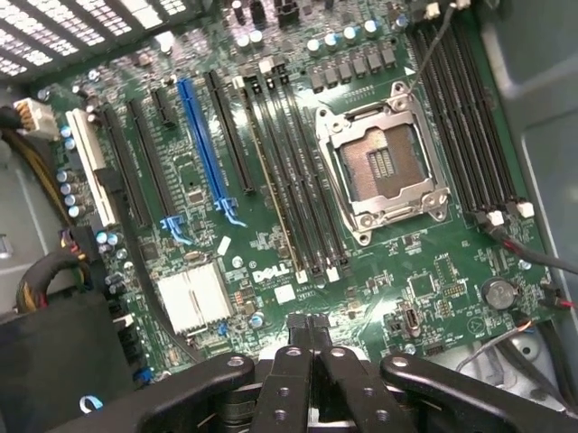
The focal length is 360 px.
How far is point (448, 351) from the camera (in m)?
0.264
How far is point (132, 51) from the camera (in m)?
0.262
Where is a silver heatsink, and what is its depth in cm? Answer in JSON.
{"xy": [193, 297], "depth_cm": 25.7}
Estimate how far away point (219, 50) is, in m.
0.257
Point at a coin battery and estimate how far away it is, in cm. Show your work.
Location: (497, 291)
Edges: (482, 284), (513, 303)
Apparent size = sqrt((513 - 482)**2 + (303 - 284)**2) = 36 px
Real size ~ 2.4 cm
Depth = focal length * real size / apparent size = 360 * 2.4 / 36 = 24.0 cm
